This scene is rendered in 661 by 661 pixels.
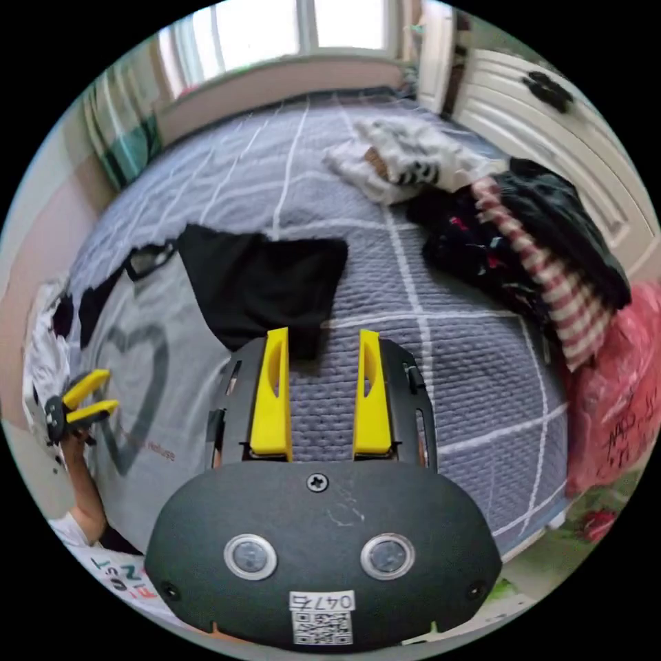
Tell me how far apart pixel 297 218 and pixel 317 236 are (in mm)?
59

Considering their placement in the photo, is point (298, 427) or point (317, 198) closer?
point (298, 427)

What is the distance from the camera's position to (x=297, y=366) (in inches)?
8.49

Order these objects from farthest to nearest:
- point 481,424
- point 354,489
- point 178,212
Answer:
1. point 178,212
2. point 481,424
3. point 354,489

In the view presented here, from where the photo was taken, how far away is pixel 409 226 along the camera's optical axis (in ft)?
0.897

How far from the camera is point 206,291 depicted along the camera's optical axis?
0.247 m

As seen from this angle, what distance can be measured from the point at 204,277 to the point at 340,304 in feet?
0.712

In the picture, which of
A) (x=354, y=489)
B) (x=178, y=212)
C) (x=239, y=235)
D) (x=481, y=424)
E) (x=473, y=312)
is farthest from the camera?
(x=178, y=212)

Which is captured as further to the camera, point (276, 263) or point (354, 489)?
point (276, 263)

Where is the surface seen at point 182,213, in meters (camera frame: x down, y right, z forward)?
(-0.310, -0.384, 0.346)

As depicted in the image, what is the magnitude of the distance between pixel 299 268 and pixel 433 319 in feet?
0.600

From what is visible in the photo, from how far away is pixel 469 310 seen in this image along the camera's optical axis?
0.717ft

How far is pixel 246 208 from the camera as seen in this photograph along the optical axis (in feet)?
1.019

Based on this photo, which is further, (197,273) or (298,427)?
(197,273)

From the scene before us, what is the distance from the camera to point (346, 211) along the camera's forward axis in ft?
0.934

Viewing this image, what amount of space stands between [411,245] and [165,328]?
412 mm

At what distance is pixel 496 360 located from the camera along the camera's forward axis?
195 mm

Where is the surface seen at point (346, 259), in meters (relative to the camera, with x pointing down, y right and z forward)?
(-0.101, 0.020, 0.252)

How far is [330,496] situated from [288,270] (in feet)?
0.825

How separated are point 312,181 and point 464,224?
29.8cm

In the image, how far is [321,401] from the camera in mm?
202

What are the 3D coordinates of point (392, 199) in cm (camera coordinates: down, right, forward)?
(-23.7, 10.6, 28.2)

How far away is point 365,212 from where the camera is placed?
285 millimetres
